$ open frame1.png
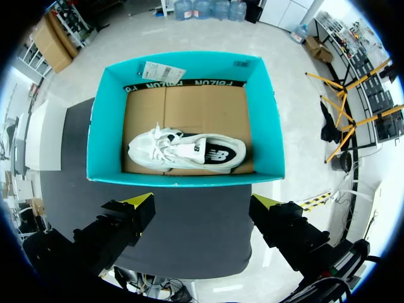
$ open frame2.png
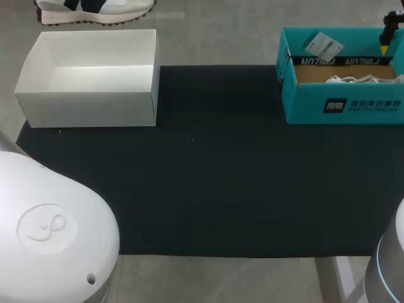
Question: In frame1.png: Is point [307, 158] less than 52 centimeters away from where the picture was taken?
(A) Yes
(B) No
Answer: (B) No

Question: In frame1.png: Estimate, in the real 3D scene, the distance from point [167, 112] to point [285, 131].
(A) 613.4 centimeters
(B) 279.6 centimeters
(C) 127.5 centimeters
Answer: (C) 127.5 centimeters

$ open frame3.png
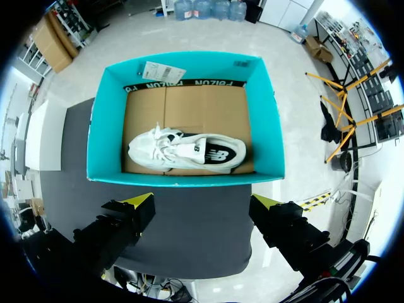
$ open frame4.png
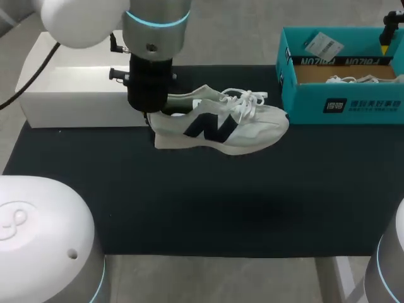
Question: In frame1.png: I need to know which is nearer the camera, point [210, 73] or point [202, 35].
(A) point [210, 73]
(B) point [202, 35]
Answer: (A) point [210, 73]

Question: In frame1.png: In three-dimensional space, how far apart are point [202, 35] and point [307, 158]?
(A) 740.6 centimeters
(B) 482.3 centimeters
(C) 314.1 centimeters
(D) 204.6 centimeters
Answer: (D) 204.6 centimeters

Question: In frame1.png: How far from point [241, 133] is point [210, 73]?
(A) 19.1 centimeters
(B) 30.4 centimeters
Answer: (A) 19.1 centimeters

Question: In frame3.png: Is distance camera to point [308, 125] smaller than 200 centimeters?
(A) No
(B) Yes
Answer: (B) Yes

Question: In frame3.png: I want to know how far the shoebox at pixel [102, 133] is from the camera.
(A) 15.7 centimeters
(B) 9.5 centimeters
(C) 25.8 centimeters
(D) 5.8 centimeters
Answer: (C) 25.8 centimeters

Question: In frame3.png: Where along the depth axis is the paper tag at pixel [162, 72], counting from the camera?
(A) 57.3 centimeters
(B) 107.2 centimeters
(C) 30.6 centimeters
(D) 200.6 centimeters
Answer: (C) 30.6 centimeters

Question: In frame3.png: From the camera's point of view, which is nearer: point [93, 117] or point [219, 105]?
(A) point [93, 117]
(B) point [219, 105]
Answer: (A) point [93, 117]

